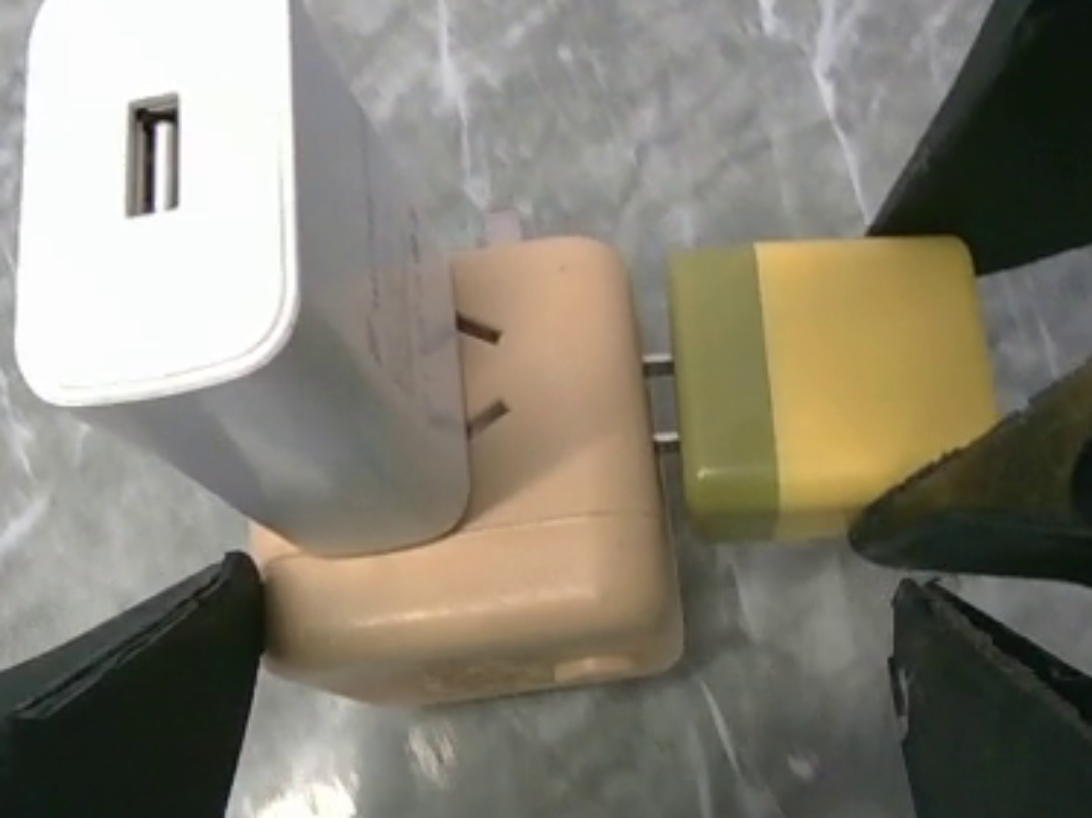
> In this photo, which edge of the adapter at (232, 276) faces toward the yellow plug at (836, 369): left or right?
Right
> If the wrist camera were aimed at the yellow plug, which way should it pan to aim at the adapter, right or left?
Left
> Would the yellow plug need a longer hook than the adapter to pull it in to the camera?
Yes
> When rendering a z-buffer whose values increase with distance from the camera, which has the smaller value, the adapter or the yellow plug?
The adapter
